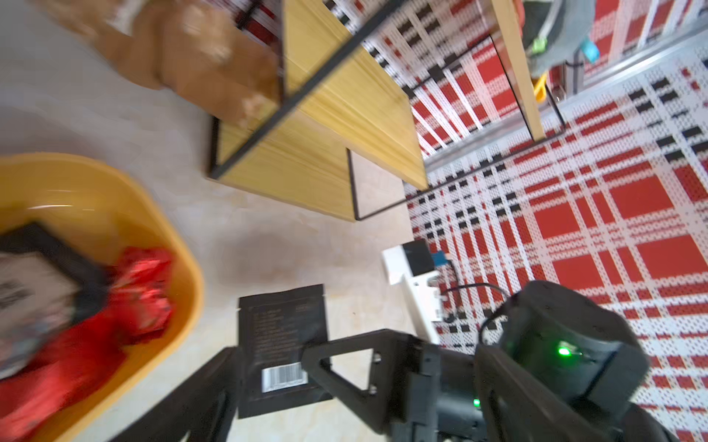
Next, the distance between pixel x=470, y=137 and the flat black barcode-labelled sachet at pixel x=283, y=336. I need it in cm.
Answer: 69.9
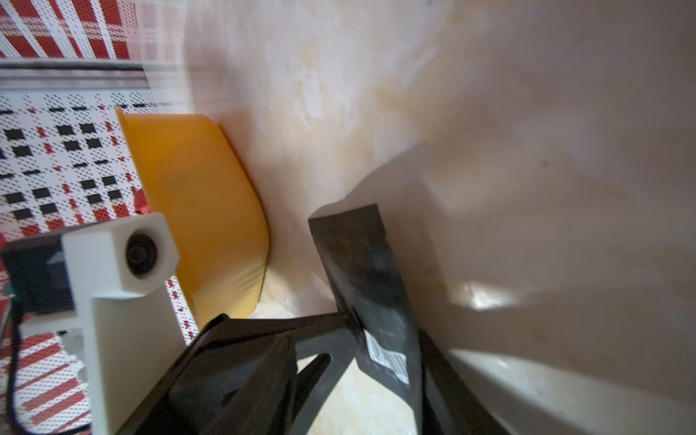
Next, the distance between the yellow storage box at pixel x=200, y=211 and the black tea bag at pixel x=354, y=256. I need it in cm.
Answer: 11.4
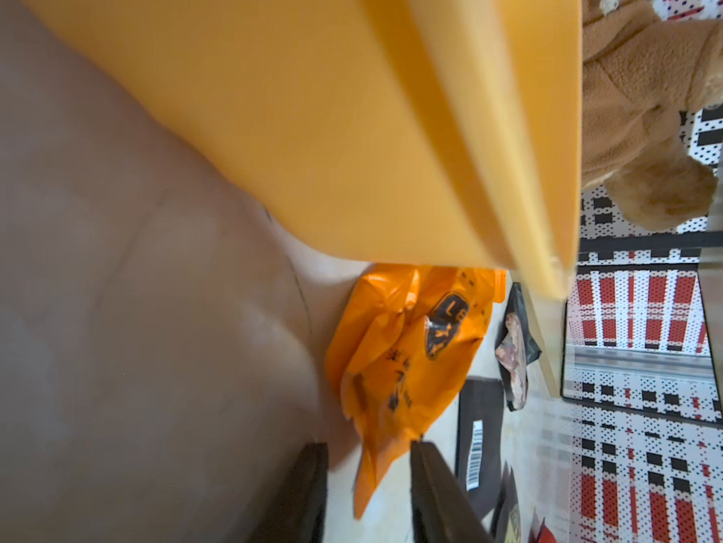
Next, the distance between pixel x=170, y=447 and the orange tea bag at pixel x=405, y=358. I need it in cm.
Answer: 6.9
